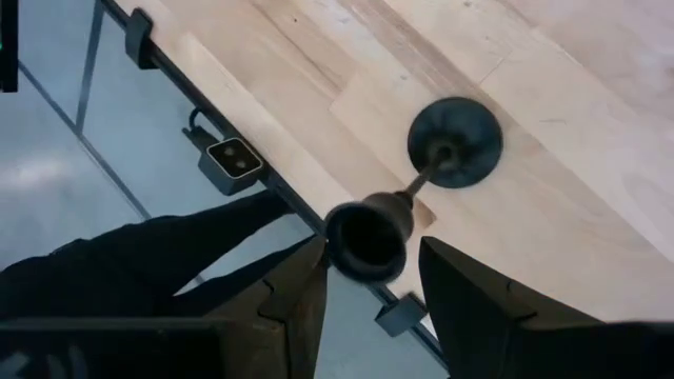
Depth reading at the spot at pixel (150, 46)?
a. 394 mm
b. 740 mm
a
Taking the spot at pixel (416, 91) as the reference, how far behind it is the spot at pixel (190, 47) in depth?
a. 94 mm
b. 149 mm
a
What's the range from the camera to the spot at pixel (496, 97)?
a. 244 mm
b. 381 mm
a
Quick one: the spot at pixel (383, 179) or the spot at pixel (75, 210), which is farther out from the camera?
a. the spot at pixel (75, 210)
b. the spot at pixel (383, 179)
a
Estimate, in the real 3D scene, the distance from the spot at pixel (174, 58) to the spot at pixel (150, 46).
a. 66 mm
b. 43 mm
b
Checking: how far is the spot at pixel (174, 58) from my camera right now?
a. 380 mm
b. 1433 mm
c. 738 mm
a
